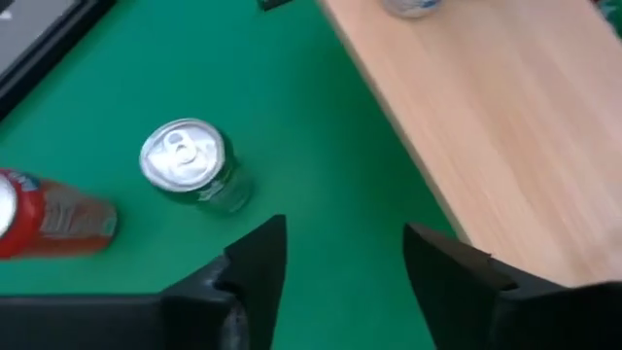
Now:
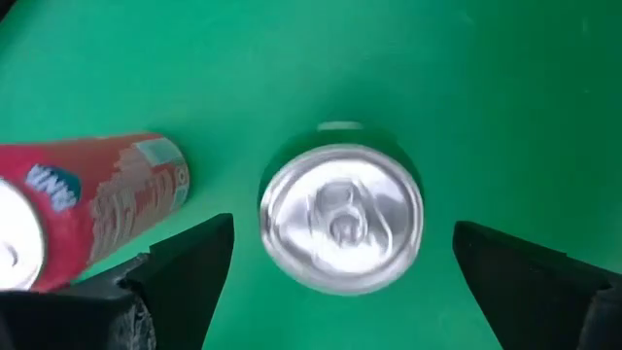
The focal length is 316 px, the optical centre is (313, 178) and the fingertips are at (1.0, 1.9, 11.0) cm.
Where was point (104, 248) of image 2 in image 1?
[52, 223]
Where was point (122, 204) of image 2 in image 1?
[65, 205]
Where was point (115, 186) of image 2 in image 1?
[60, 192]
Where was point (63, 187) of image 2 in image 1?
[29, 181]
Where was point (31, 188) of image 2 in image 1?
[13, 179]
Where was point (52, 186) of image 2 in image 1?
[23, 179]
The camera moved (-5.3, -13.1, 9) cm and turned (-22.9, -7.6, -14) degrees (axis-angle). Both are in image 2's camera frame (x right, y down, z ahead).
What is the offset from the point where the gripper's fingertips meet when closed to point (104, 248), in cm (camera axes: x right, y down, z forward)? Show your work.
In image 1: (52, 223)
Lens distortion: small
Corrected for the turn = (52, 223) rotated by (22.9, 7.6, 14) degrees = (115, 39)
Shift in y = 39 - 248 = -209 px
Pixels from centre = 39 - 178 = -139 px
Depth = (focal length * move down - pixels from centre * move ahead) / shift = (316 * (-13.1) - (-139) * 9) / (-209) = (-4139.6 - (-1251)) / (-209) = -2888.6 / (-209) = 13.8 cm
Right of the camera ≈ -9.3 cm
Down from the camera ≈ 3.1 cm
Offset = (right, down, depth) - fingertips = (-9.3, 3.1, 13.8) - (1.0, 1.9, 11.0) = (-10.3, 1.2, 2.8) cm
Between the fingers? no
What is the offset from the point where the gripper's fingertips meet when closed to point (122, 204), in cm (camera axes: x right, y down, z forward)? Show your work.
In image 1: (65, 205)
Lens distortion: small
Corrected for the turn = (65, 205) rotated by (22.9, 7.6, 14) degrees = (126, 23)
Shift in y = 23 - 204 = -181 px
Pixels from centre = 23 - 178 = -155 px
Depth = (focal length * move down - pixels from centre * move ahead) / shift = (316 * (-13.1) - (-155) * 9) / (-181) = (-4139.6 - (-1395)) / (-181) = -2744.6 / (-181) = 15.2 cm
Right of the camera = (x - centre x) * depth / focal length = (122 - 313) * 15.2 / 316 = -9.2 cm
Down from the camera = (y - centre y) * depth / focal length = (204 - 178) * 15.2 / 316 = 1.3 cm
Offset = (right, down, depth) - fingertips = (-9.2, 1.3, 15.2) - (1.0, 1.9, 11.0) = (-10.2, -0.6, 4.2) cm
Between the fingers? no
